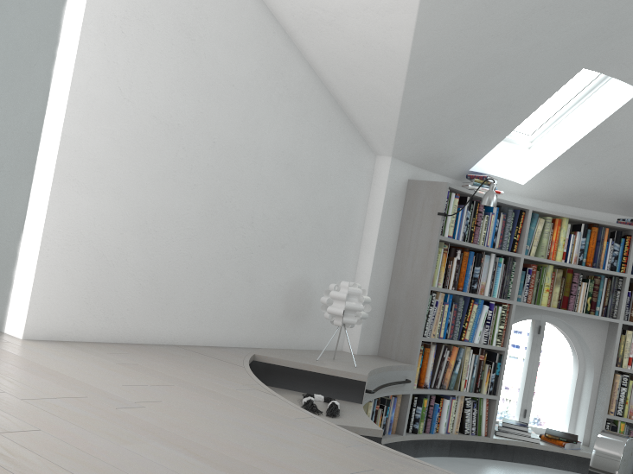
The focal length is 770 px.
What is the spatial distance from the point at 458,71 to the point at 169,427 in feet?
10.4

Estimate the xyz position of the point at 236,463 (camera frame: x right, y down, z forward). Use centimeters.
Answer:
(-23, 65, 218)

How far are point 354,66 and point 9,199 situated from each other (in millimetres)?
2213

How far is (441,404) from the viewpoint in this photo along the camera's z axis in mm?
5916

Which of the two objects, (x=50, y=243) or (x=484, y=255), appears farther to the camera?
(x=484, y=255)

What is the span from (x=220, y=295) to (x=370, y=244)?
145 centimetres

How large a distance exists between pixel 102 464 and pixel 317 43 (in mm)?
3386

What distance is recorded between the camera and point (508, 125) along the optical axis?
5.67 meters

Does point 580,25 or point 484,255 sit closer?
point 580,25

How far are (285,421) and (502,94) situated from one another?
3224 mm

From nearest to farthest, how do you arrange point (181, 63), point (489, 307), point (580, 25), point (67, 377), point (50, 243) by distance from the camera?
point (67, 377), point (50, 243), point (181, 63), point (580, 25), point (489, 307)

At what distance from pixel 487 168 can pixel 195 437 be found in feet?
14.4

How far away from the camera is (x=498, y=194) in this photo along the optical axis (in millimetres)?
6069

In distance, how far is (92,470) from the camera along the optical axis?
6.17 feet

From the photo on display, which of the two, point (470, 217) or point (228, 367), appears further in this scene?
point (470, 217)

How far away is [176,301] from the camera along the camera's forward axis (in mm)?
4358

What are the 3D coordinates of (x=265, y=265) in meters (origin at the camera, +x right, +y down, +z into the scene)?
(-0.32, 0.18, 4.91)

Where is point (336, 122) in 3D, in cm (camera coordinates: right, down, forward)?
(14, -79, 530)

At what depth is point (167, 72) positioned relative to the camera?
4120mm

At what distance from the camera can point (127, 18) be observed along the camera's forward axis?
389 centimetres

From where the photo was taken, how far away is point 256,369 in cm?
461

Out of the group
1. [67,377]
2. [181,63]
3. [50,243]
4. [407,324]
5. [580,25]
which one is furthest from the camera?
[407,324]

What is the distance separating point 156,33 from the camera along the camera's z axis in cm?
403
